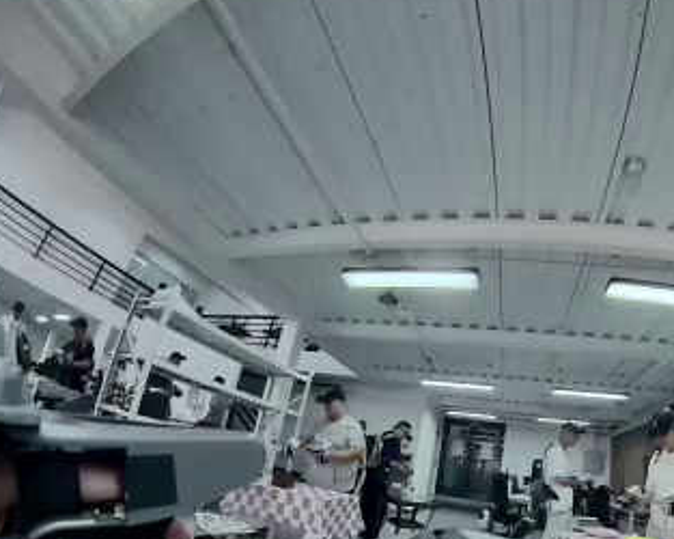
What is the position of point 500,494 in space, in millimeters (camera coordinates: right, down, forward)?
(2637, 3733, 4091)

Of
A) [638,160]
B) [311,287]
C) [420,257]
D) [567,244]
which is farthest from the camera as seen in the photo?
[311,287]

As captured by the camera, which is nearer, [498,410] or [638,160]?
[638,160]

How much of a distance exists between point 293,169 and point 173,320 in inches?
65.93

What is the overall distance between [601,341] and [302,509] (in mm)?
3910

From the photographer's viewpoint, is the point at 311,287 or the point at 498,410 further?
the point at 498,410

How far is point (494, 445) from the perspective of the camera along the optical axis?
17.396ft

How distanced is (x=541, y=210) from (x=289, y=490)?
9.174ft

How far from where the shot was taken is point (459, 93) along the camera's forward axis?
1776 millimetres

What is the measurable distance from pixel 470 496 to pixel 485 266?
5.11 metres

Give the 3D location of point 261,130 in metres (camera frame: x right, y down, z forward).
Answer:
(-0.557, -0.998, 2.480)

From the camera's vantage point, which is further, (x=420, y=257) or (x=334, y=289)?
(x=334, y=289)

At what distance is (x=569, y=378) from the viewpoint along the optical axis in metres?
4.35

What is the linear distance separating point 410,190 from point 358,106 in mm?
742

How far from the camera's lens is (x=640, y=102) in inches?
50.44

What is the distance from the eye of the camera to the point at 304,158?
2.59 meters

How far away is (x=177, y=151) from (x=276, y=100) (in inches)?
51.06

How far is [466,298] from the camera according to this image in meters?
3.54

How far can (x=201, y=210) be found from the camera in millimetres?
3529

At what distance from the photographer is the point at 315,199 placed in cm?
295.8

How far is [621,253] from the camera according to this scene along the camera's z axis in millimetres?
1864

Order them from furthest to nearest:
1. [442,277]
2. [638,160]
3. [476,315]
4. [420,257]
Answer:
[476,315] > [420,257] > [442,277] > [638,160]

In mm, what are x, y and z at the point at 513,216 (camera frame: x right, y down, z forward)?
(1314, -473, 2339)
